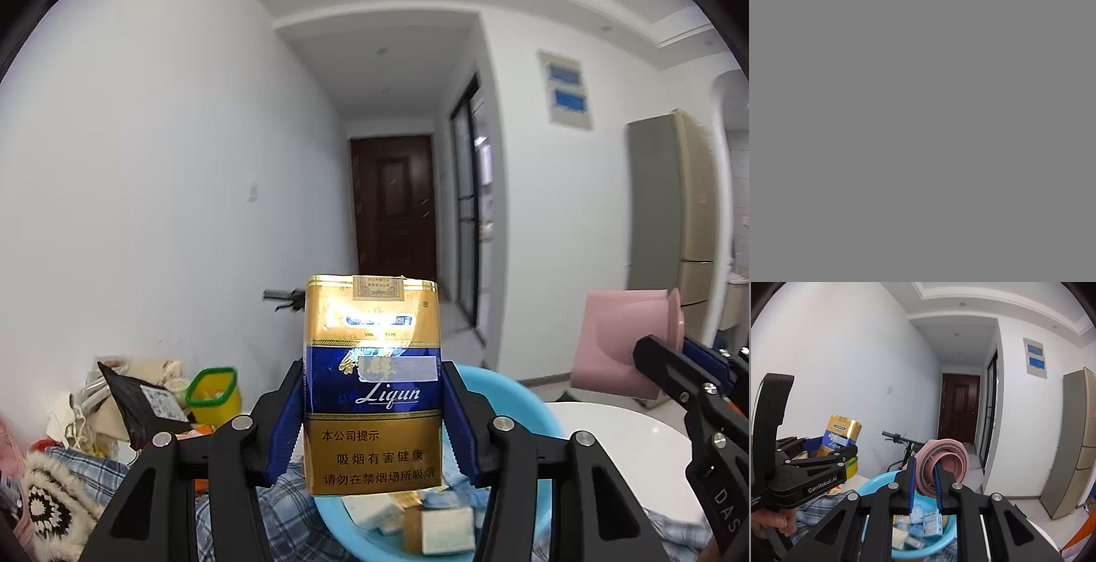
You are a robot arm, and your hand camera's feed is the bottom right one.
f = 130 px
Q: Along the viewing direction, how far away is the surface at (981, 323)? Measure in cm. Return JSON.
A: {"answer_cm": 134.1}
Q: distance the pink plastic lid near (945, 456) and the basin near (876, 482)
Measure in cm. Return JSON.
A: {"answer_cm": 35.5}
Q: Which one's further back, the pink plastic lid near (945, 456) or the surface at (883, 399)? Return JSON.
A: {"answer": "surface at (883, 399)"}
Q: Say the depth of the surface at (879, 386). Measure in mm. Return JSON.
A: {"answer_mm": 1233}
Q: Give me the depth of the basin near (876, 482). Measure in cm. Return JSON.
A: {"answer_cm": 38.5}
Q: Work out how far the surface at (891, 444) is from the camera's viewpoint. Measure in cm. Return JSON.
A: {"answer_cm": 159.3}
